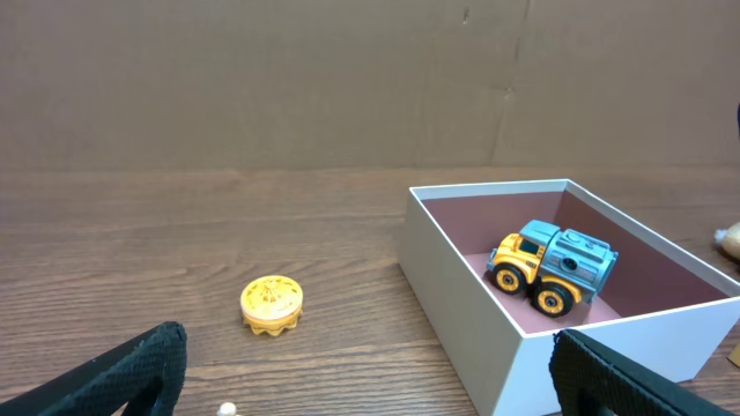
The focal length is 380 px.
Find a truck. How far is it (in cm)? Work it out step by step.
Pixel: (550, 264)
Edge pixels: (531, 302), (568, 228)
Size in pixels = sqrt((568 - 531)^2 + (302 - 228)^2) = 83 px
True size ≈ 7.8 cm
Distance = focal length * true size / size in pixels = 380 * 7.8 / 83 = 35.7 cm
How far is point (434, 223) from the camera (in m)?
0.315
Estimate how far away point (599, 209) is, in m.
0.374
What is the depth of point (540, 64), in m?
0.603
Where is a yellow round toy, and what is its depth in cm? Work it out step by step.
Pixel: (273, 294)
Edge pixels: (241, 305), (301, 305)
Size in pixels = 301 - 241 = 60 px
True size ≈ 4.9 cm
Distance = focal length * true size / size in pixels = 380 * 4.9 / 60 = 31.0 cm
